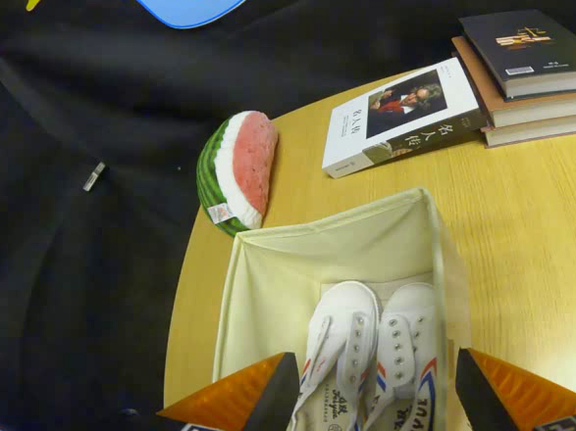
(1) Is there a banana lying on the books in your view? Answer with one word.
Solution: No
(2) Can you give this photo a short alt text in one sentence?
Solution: A gripper reaches toward a cream box holding white shoes on a wooden desk, near a plush watermelon slice and some books.
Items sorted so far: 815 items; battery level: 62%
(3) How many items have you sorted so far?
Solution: 815 items
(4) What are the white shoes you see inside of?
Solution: A cream fabric box
(5) What's the camera depth reading for the watermelon-slice plush toy @ (239, 170)? (Unit: cm) Round it.
Solution: 57cm
